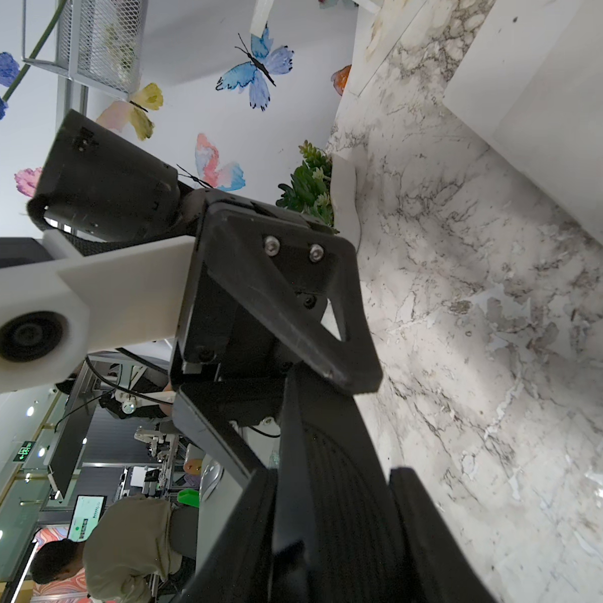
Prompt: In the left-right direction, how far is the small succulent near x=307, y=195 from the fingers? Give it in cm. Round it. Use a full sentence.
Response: The horizontal offset in the image from the tool tip to the small succulent near x=307, y=195 is 2 cm left.

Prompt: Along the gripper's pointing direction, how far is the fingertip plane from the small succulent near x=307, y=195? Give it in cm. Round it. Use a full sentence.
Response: Along the gripper's pointing direction, the small succulent near x=307, y=195 lies ahead of the fingertips by 34 cm.

